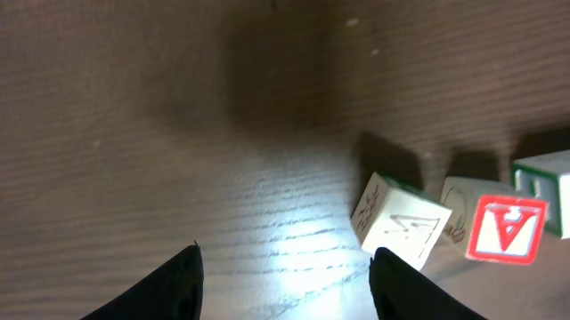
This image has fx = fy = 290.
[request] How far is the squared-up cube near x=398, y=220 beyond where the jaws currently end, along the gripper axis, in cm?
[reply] 2.8
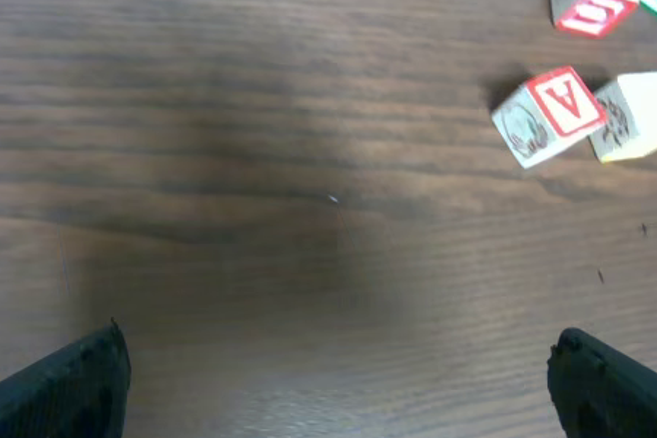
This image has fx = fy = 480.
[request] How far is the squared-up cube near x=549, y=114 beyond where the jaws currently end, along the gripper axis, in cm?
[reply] 12.1
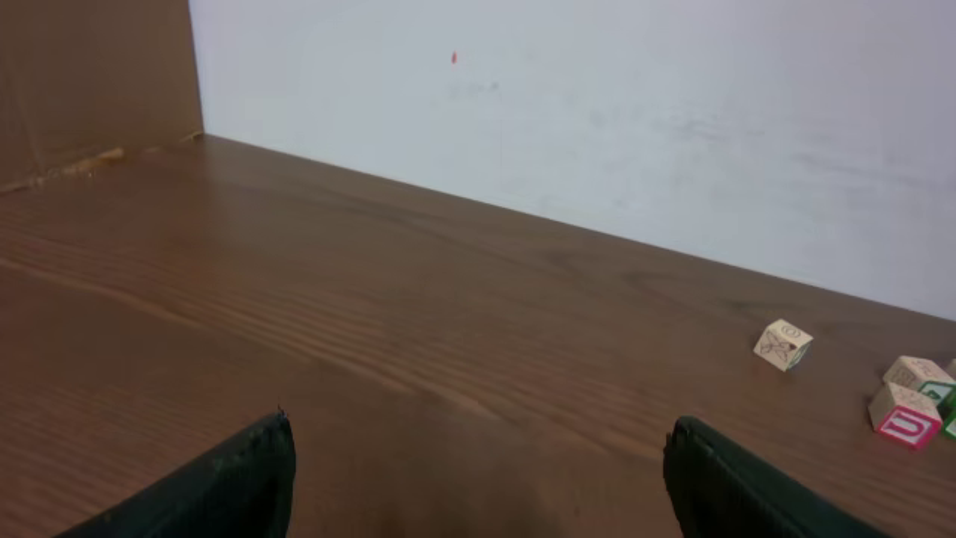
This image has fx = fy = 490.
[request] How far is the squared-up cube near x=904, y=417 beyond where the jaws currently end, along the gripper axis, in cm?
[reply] 20.1
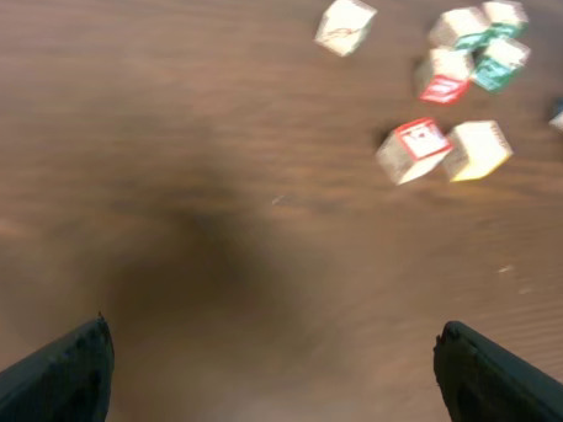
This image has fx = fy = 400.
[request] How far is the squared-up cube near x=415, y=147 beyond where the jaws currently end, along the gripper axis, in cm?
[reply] 18.7
